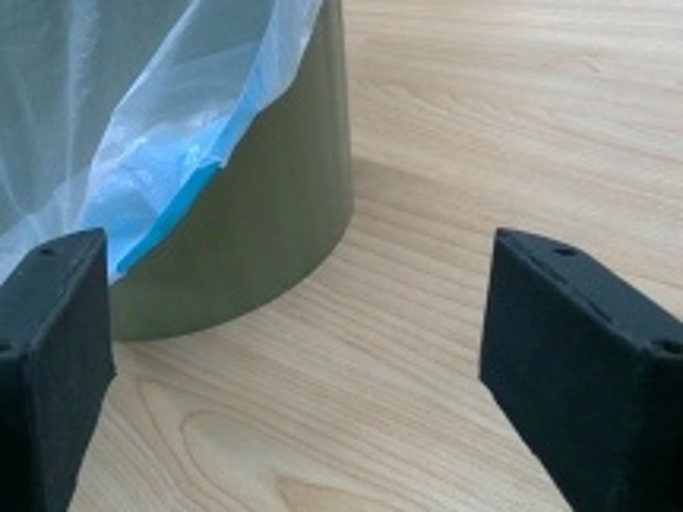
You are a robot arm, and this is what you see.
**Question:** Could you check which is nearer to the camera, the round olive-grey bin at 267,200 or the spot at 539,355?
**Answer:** The spot at 539,355

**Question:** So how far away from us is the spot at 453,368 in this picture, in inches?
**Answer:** Around 8.9 in

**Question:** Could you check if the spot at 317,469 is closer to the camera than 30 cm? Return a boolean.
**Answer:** True

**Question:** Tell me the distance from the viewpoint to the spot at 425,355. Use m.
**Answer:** Around 0.233 m

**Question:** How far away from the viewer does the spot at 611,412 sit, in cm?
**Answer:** Around 8.5 cm

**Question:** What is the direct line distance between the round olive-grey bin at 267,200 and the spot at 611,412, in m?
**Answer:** Around 0.177 m

